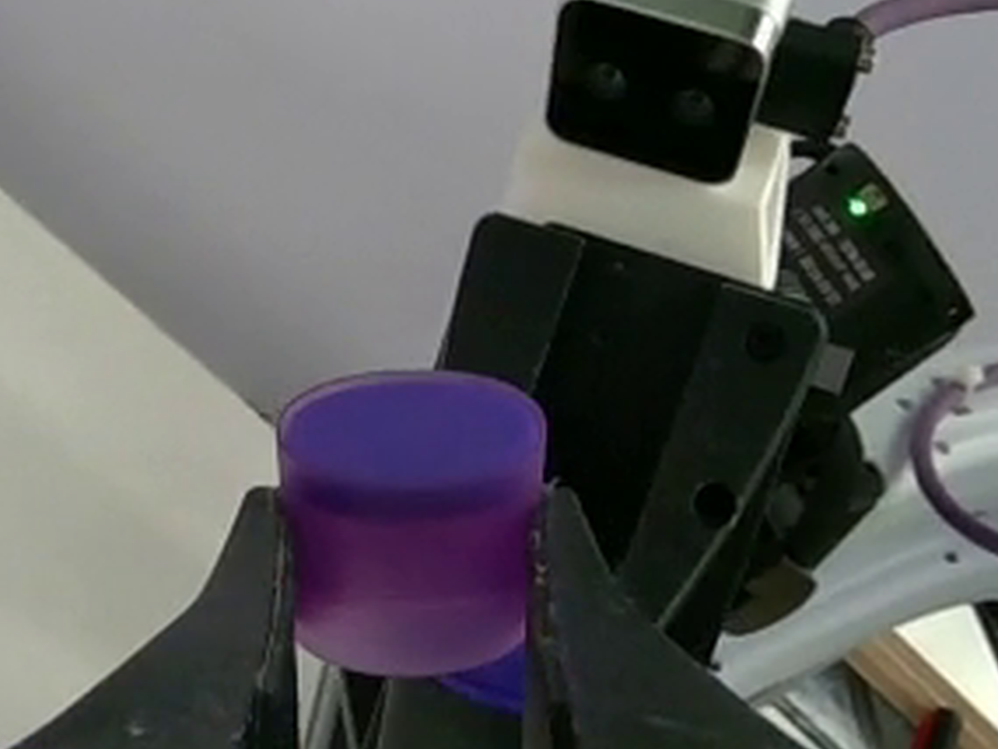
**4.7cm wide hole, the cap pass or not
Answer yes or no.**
Yes

